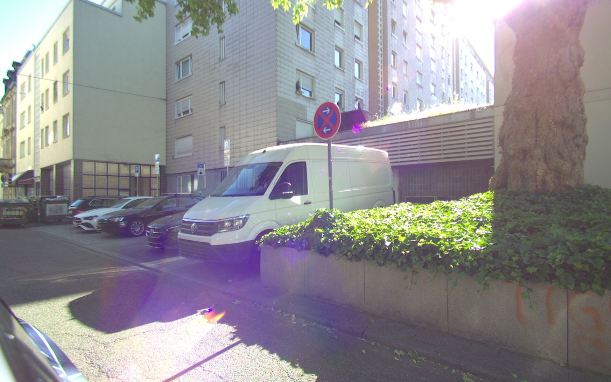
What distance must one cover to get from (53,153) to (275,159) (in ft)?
78.3

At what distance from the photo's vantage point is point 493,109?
1037 centimetres

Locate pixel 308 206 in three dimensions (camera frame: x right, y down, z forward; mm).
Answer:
(168, 349, 6817)

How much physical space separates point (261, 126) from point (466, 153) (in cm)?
1039

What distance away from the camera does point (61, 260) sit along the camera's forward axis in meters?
7.88

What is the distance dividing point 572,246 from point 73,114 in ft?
80.5

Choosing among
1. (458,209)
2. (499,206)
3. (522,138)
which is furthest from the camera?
(522,138)

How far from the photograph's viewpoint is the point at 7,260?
768cm

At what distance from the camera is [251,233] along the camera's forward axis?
5.62 meters

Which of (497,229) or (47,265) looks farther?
(47,265)

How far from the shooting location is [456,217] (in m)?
4.43

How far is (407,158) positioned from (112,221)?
11.1m

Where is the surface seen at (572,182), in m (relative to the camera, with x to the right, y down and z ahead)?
(4.73, -0.12, 5.54)

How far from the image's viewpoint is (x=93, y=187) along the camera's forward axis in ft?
68.9

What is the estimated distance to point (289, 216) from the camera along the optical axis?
6345 millimetres

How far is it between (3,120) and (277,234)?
49665mm

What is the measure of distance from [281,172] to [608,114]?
9112mm

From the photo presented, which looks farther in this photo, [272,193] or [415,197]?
[415,197]

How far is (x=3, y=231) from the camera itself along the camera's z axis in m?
14.6

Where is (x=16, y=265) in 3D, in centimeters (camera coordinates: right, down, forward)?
(-643, 165, 717)

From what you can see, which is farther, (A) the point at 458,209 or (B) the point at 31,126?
(B) the point at 31,126

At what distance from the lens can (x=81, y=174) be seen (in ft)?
66.6

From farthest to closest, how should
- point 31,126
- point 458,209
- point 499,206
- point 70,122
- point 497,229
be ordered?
point 31,126, point 70,122, point 458,209, point 499,206, point 497,229
